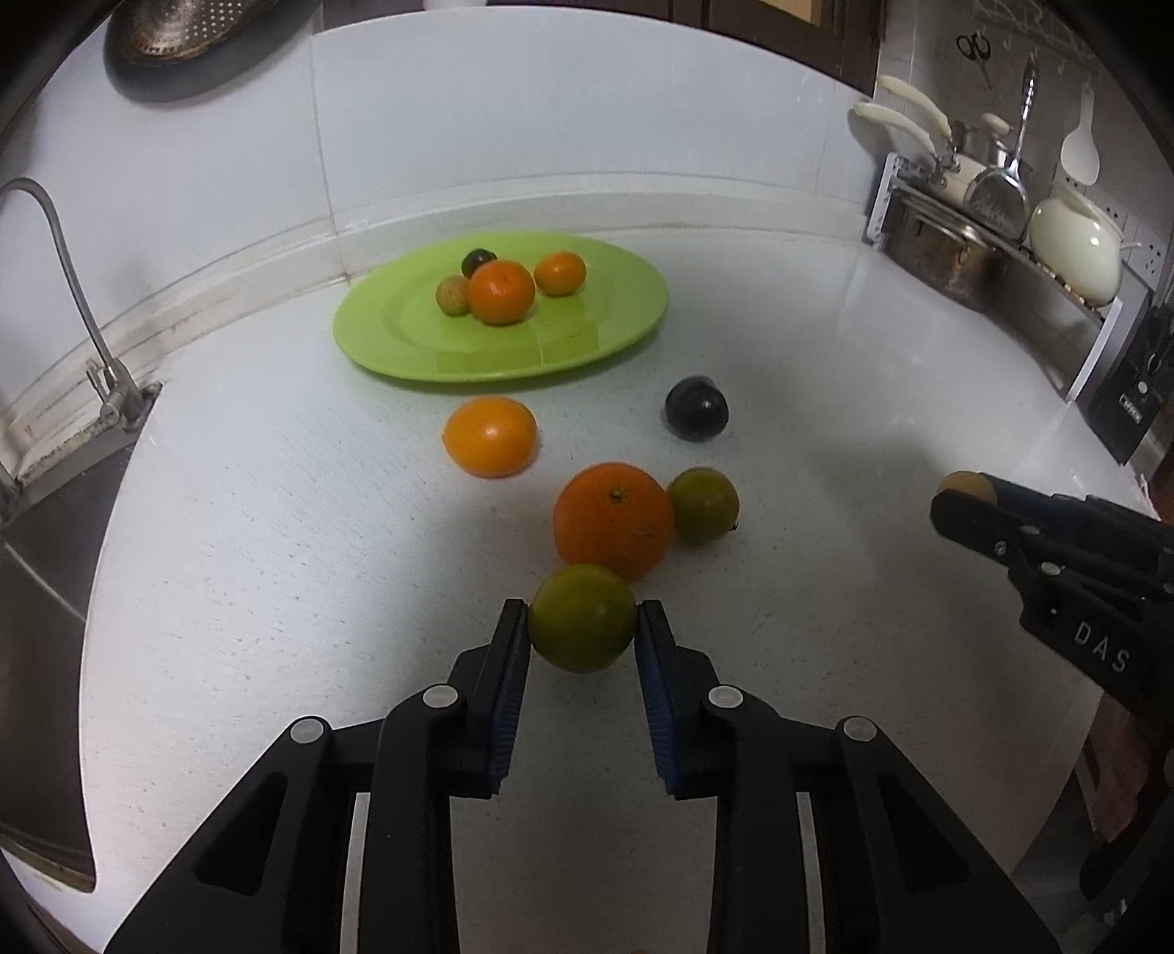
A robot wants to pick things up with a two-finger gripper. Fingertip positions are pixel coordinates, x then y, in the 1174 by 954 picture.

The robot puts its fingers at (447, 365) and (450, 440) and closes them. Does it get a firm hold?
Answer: No

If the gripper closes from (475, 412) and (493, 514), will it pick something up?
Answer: Yes

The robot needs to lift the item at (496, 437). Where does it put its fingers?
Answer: [[395, 478], [592, 440]]

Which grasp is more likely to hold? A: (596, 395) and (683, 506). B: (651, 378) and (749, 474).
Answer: B

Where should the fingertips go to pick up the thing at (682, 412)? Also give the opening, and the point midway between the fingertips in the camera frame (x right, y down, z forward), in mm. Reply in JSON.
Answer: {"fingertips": [[640, 409], [745, 439]], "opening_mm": 51, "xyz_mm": [51, -34, 202]}

